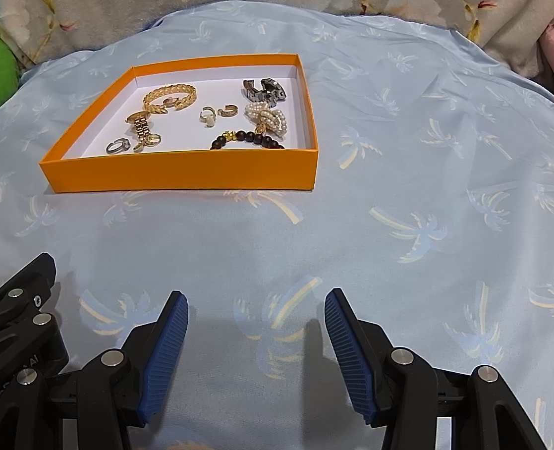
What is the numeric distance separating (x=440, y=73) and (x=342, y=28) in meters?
0.162

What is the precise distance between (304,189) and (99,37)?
538mm

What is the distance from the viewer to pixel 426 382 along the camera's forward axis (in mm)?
66

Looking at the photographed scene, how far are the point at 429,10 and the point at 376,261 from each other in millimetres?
529

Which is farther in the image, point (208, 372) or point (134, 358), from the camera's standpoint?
point (208, 372)

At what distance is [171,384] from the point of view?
114 mm

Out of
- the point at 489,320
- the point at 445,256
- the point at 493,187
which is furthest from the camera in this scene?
the point at 493,187

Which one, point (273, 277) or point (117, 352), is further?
point (273, 277)

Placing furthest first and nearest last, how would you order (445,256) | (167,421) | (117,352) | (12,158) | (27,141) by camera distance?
(27,141) > (12,158) > (445,256) > (167,421) > (117,352)

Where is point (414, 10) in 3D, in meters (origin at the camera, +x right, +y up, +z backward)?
(0.257, 0.385, -0.417)

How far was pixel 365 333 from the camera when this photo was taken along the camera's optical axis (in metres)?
0.089

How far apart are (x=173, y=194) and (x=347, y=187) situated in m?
0.117

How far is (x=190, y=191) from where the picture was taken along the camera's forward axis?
199mm

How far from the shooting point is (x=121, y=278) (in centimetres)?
15.1

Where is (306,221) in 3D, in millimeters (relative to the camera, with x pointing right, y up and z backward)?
(18, 2, -182)

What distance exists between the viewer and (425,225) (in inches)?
7.00

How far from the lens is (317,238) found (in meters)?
0.173

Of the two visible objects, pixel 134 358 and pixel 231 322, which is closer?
pixel 134 358

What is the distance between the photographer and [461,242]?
0.168 metres

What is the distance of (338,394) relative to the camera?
0.114 m

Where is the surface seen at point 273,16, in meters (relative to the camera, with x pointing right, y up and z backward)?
(0.000, 0.324, -0.398)

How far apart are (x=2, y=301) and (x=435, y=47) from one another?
1.804ft

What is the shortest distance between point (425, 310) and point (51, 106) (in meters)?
0.464
